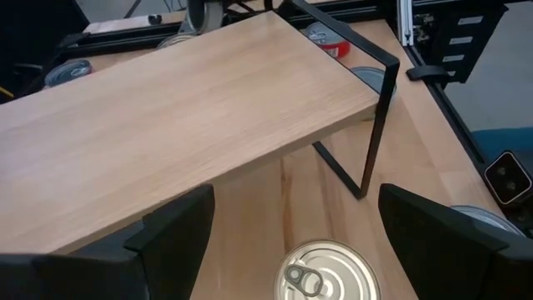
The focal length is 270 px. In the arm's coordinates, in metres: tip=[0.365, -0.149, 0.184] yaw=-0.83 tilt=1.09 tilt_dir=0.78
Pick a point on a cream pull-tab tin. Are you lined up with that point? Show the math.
Cream pull-tab tin: pixel (322, 271)
Spot straight below the gripper: (295, 245)
Error right in the image: about 0.022 m
Error up in the image: about 0.020 m, ignoring height (the point only appears below the landing spot because of the viewpoint)
Image right, in the arm's axes = (cos(yaw), sin(yaw)) = (cos(-0.83), sin(-0.83)) = (0.675, -0.738)
Image up, in the arm's axes = (-sin(yaw), cos(yaw)) = (0.738, 0.675)
Move = error right * image right + error up * image up = 0.022 * (0.675, -0.738) + 0.020 * (0.738, 0.675) = (0.030, -0.003) m
Goal = tip + move = (0.365, -0.149) + (0.030, -0.003) = (0.395, -0.152) m
Length of the move = sqrt(0.030^2 + (-0.003)^2) = 0.030 m
Lined up (within 0.02 m)? 0.030 >= 0.02, so no
